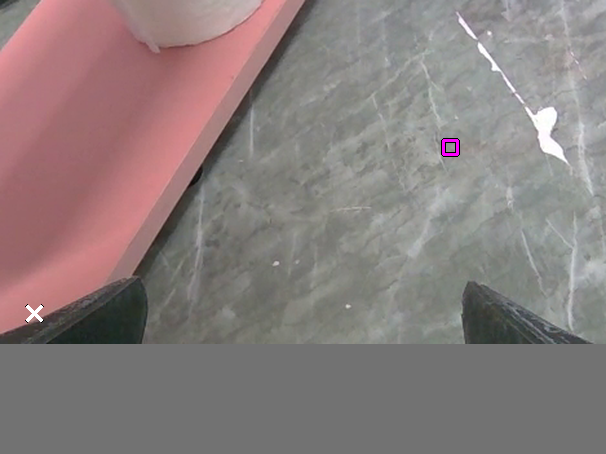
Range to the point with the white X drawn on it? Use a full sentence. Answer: From where the picture was taken, the point with the white X drawn on it is about 27.2 cm away.
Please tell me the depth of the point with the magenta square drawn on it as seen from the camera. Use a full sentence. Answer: From the lens, the point with the magenta square drawn on it is about 28.9 cm away.
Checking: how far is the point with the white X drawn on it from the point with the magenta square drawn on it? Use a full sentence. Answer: The actual distance between the point with the white X drawn on it and the point with the magenta square drawn on it is close to 22.4 cm.
